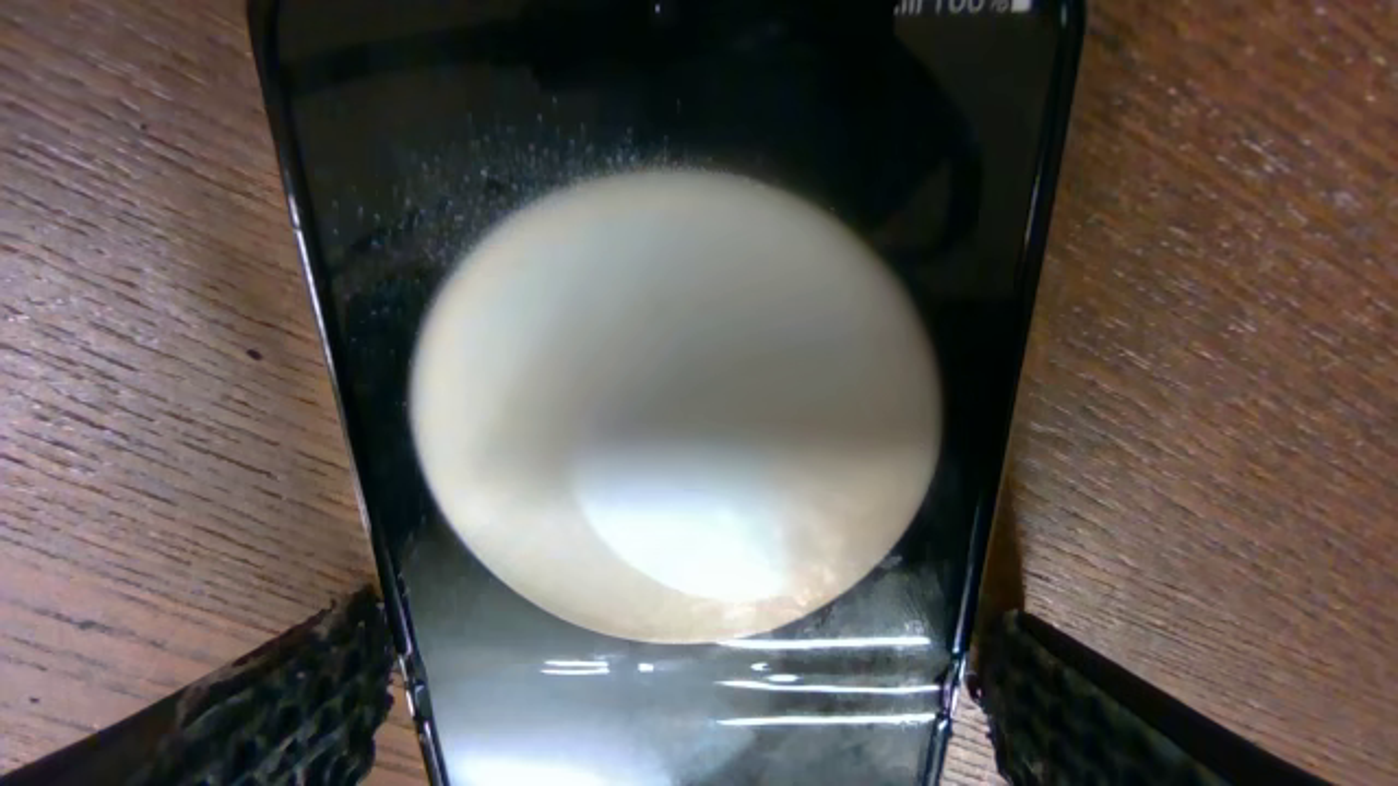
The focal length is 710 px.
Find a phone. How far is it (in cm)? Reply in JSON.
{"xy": [453, 105], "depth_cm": 6.8}
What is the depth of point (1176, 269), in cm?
8.0
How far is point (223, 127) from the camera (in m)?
0.075
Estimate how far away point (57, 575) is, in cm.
9.8
